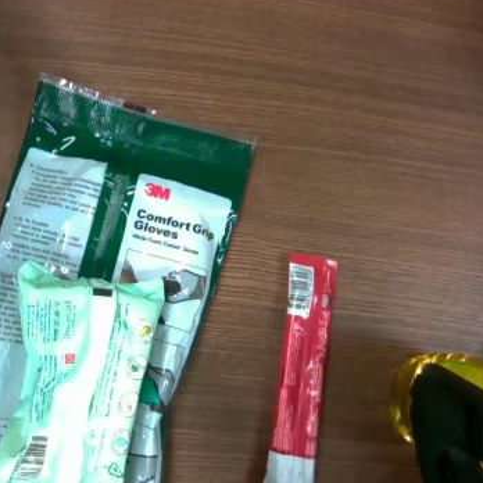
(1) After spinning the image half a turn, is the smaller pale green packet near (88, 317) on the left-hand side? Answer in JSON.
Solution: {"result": "no"}
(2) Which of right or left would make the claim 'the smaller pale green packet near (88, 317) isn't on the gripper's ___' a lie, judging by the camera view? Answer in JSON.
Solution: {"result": "left"}
